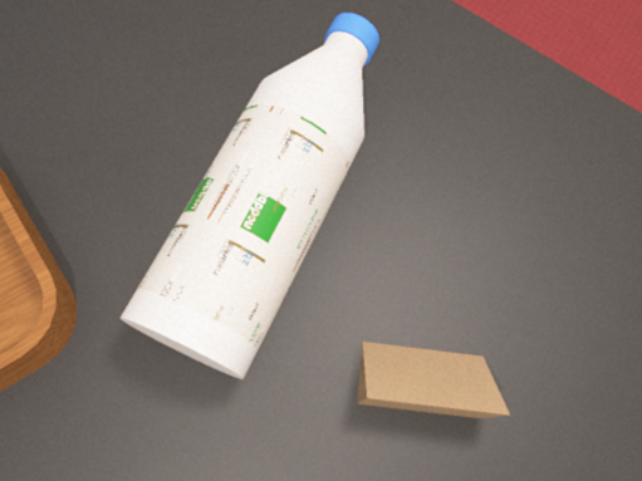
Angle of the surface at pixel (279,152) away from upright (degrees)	86 deg
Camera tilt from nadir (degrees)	19 deg
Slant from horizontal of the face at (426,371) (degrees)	53 deg
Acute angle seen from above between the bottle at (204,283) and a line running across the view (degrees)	65 deg
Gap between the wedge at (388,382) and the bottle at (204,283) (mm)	52 mm
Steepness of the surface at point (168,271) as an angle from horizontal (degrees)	31 deg
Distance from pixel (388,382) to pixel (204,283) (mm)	102 mm
